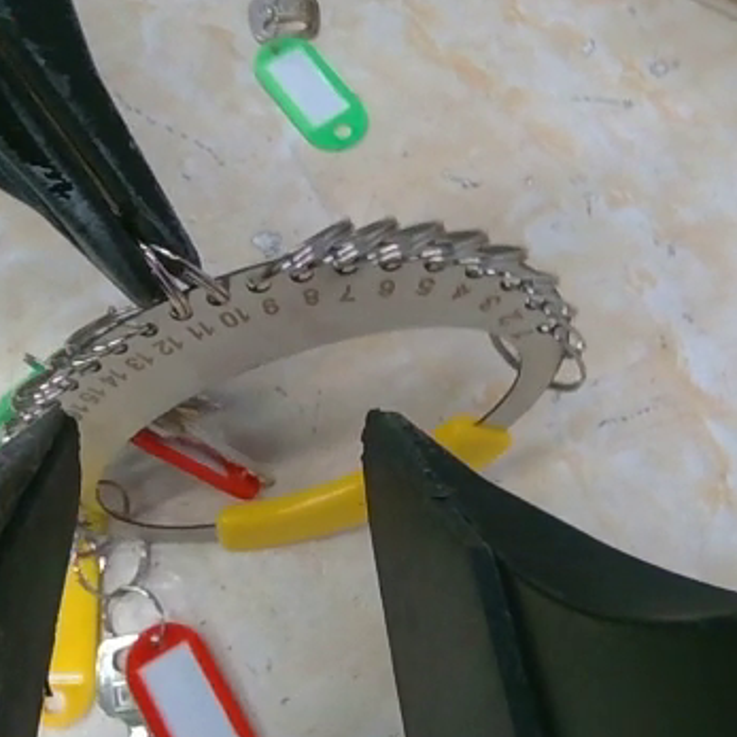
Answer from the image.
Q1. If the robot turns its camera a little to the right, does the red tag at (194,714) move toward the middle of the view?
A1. no

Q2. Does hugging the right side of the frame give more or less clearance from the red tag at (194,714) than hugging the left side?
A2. more

